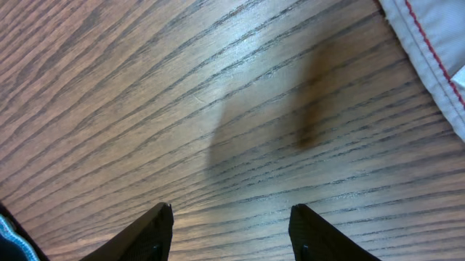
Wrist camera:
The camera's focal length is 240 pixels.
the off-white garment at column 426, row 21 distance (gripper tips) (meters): 0.10
